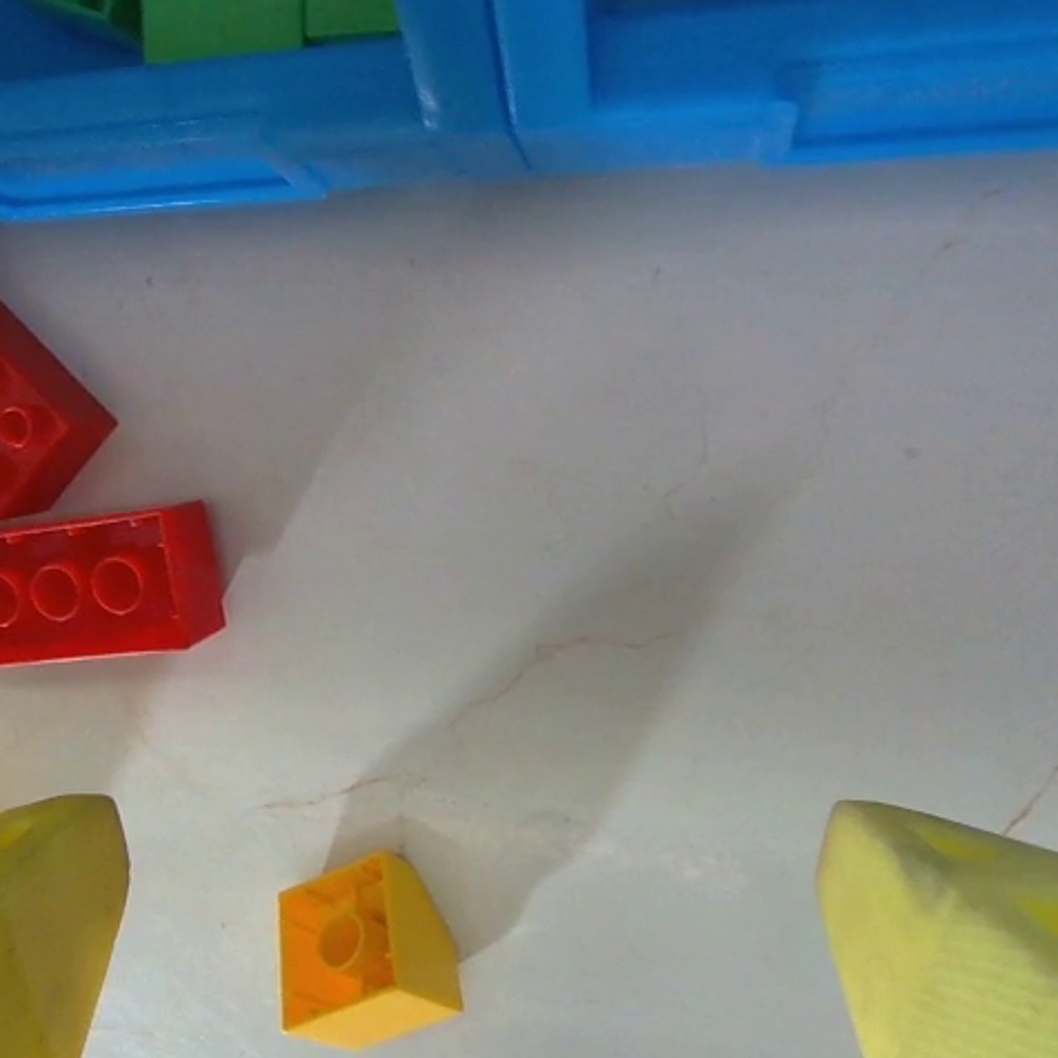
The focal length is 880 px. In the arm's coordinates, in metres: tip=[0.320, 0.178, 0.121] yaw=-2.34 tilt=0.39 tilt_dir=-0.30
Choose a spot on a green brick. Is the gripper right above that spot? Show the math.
Green brick: pixel (183, 27)
Where the gripper would land: (559, 621)
Offset right in the picture ≈ -0.067 m
Offset up in the picture ≈ 0.116 m
Picture right, in the arm's axes = (cos(yaw), sin(yaw)) = (cos(-2.34), sin(-2.34)) = (-0.696, -0.718)
Picture up, in the arm's axes = (-sin(yaw), cos(yaw)) = (0.718, -0.696)
Move = offset right × picture right + offset up × picture up = -0.067 × (-0.696, -0.718) + 0.116 × (0.718, -0.696) = (0.130, -0.033) m
Target = tip + move = (0.320, 0.178) + (0.130, -0.033) = (0.450, 0.145) m
Distance to move = √(0.130² + (-0.033)²) = 0.134 m
Lined up (within 0.02 m)? 0.134 ≥ 0.02, so no
